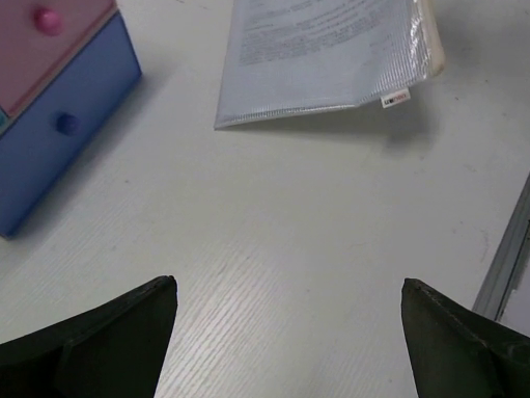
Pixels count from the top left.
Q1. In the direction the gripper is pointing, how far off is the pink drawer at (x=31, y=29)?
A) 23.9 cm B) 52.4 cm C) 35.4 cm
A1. A

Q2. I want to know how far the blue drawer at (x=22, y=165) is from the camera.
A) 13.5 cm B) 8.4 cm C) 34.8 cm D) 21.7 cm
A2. C

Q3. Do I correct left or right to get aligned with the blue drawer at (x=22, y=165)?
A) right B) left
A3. B

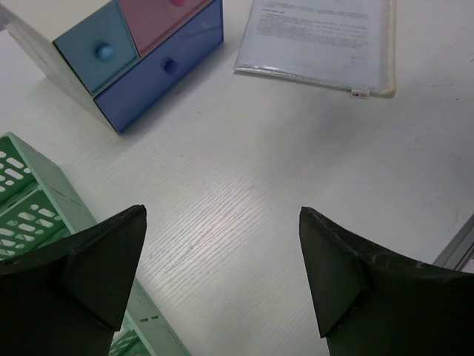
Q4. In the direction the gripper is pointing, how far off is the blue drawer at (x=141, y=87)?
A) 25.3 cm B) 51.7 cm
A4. A

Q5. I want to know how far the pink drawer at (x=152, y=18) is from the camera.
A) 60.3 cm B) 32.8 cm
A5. B

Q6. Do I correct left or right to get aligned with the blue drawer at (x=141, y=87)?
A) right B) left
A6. B

